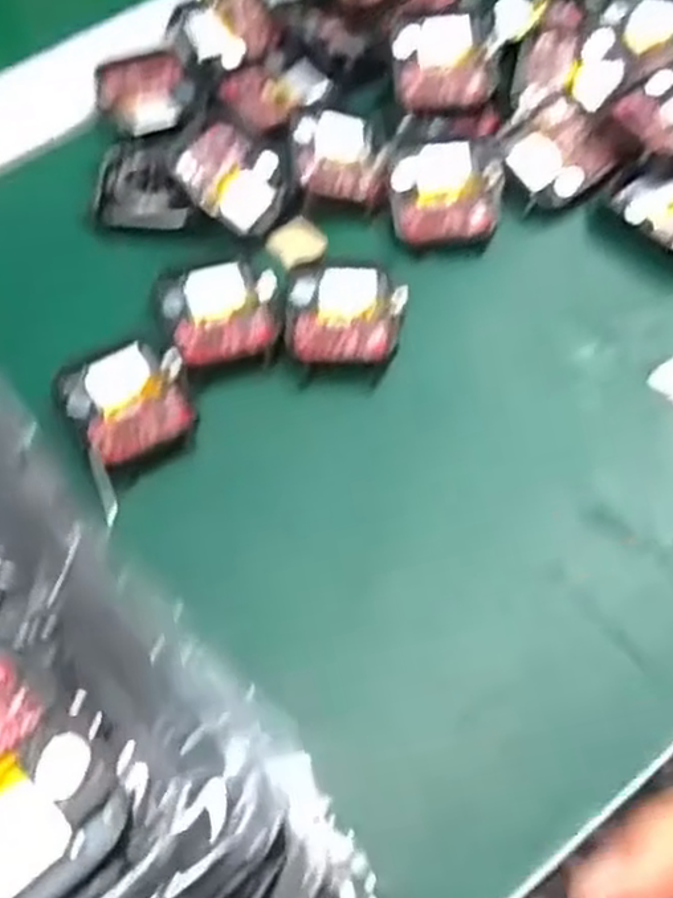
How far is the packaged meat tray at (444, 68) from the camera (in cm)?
36.3
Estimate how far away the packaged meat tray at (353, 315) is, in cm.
32.3
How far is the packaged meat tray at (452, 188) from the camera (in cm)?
34.5
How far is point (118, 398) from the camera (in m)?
0.301
